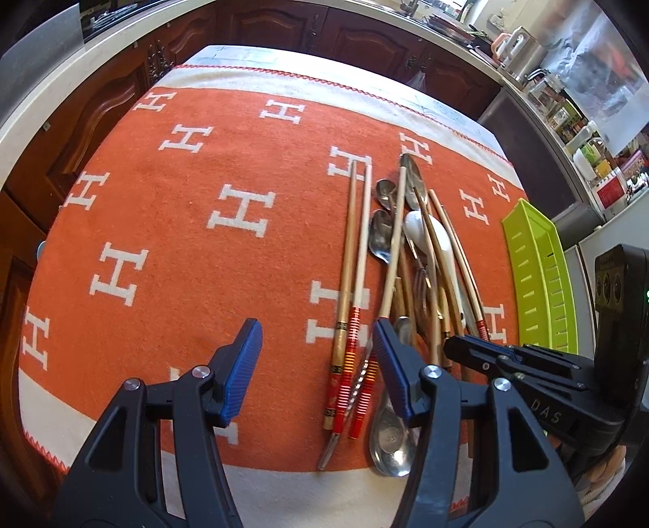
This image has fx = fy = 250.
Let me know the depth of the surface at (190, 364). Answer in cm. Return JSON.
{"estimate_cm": 13.9}
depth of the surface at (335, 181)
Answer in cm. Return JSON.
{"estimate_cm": 23.0}
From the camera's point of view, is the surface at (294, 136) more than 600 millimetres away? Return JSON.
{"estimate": false}
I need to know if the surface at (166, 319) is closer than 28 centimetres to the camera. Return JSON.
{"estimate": true}
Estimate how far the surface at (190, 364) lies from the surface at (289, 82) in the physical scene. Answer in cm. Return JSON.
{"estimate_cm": 35.8}
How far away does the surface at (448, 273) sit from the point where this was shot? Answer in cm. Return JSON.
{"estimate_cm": 19.9}
